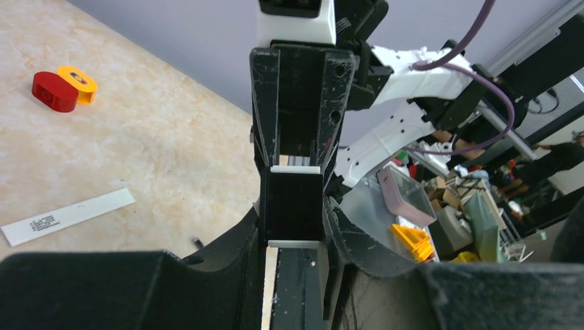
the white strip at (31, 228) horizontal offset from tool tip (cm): 32.8 to the left
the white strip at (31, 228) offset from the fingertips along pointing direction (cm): 9.2
